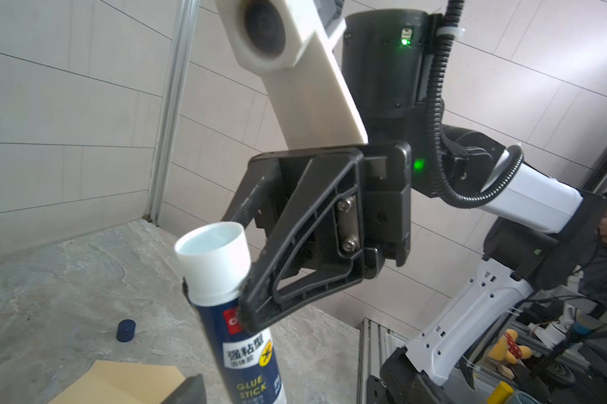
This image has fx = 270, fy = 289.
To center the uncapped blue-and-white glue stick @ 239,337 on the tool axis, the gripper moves 24 millimeters left and 12 millimeters up.
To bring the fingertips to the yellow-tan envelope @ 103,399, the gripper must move 275 millimeters left, 261 millimeters down and 174 millimeters forward.
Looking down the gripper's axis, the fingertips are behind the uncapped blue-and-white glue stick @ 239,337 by 11 millimeters.
